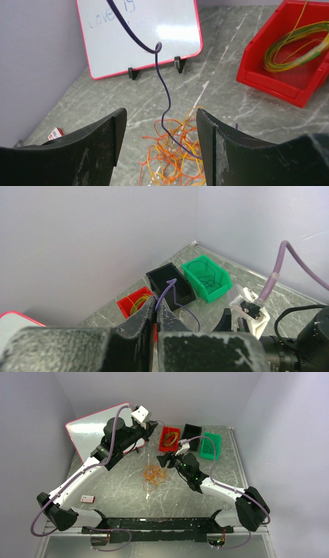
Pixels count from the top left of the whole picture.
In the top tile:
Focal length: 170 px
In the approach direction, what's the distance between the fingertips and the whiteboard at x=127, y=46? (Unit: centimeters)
34 cm

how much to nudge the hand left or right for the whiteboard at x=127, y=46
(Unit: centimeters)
left 11 cm

